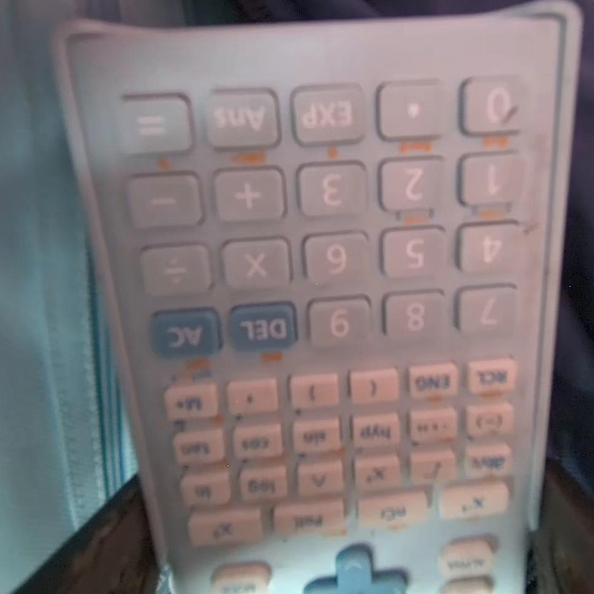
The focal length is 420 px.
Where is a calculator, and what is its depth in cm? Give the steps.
Location: (327, 260)
Edges: (109, 326), (556, 307)
Apparent span = sqrt((556 - 109)^2 + (326 - 307)^2) = 447 px
Physical span ≈ 7.4 cm
Depth = focal length * physical span / apparent span = 420 * 7.4 / 447 = 7.0 cm
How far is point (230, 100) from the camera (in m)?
0.06
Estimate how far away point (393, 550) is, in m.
0.08
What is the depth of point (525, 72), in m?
0.06
